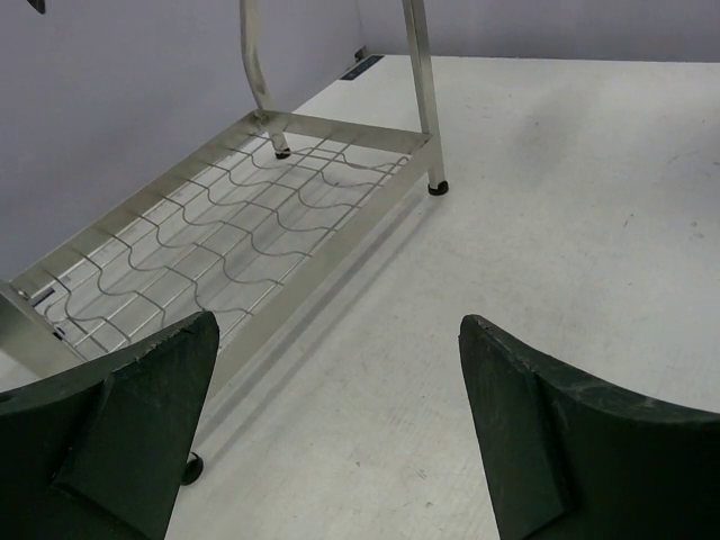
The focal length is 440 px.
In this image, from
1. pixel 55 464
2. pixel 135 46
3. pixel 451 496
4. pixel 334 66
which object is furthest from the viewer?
pixel 334 66

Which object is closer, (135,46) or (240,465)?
(240,465)

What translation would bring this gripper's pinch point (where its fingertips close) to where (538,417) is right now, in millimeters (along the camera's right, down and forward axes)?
(42, 11, -63)

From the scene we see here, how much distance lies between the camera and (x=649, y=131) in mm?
503

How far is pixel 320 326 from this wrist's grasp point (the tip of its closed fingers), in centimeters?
26.5

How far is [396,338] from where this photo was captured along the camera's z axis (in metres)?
0.383

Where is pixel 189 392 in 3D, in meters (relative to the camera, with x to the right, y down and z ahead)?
(-0.047, 0.034, 0.128)

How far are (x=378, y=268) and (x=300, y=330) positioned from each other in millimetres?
101

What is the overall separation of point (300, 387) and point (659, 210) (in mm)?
372

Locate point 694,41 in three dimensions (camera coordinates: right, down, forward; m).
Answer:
(0.477, -0.324, 0.608)

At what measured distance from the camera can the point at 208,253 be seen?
0.530 m

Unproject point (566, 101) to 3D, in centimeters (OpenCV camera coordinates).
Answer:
(28.9, -23.2, 58.8)

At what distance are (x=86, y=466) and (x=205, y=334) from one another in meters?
0.064

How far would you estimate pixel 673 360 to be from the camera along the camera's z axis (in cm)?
31.3

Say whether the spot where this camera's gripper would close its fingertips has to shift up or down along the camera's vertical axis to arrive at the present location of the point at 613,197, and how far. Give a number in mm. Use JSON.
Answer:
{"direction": "up", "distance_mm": 94}

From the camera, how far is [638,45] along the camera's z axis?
64.6 cm

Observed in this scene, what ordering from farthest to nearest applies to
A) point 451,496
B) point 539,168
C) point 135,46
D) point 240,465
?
point 135,46 → point 539,168 → point 240,465 → point 451,496

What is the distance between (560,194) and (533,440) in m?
0.433

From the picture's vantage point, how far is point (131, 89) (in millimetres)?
591

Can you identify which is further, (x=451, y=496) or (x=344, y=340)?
(x=344, y=340)

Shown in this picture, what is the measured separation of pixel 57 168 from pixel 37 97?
0.083m

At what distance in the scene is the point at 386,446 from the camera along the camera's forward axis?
0.318m

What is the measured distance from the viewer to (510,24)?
28.61 inches

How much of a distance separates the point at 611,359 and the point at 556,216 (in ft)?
0.554

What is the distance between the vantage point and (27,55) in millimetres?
495

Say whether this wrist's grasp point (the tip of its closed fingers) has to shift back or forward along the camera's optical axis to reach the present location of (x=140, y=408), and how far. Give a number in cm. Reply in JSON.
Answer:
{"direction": "back", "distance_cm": 5.1}

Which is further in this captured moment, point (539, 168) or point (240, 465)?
point (539, 168)
